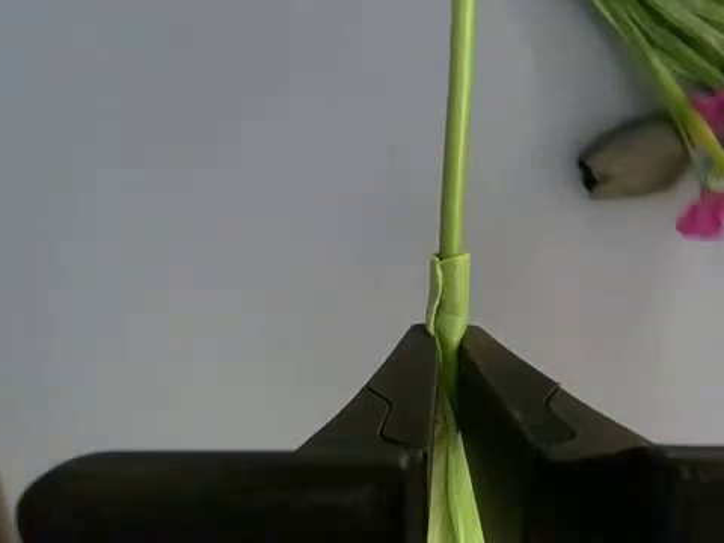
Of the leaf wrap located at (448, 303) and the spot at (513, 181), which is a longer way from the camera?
The spot at (513, 181).
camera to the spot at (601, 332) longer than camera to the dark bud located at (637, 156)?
Yes.
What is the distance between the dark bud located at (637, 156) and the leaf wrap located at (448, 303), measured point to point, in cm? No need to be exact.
14 cm.
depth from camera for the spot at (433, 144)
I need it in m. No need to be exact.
0.22 m.
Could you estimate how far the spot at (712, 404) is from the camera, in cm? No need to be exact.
23 cm.
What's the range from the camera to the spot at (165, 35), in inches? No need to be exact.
8 in.
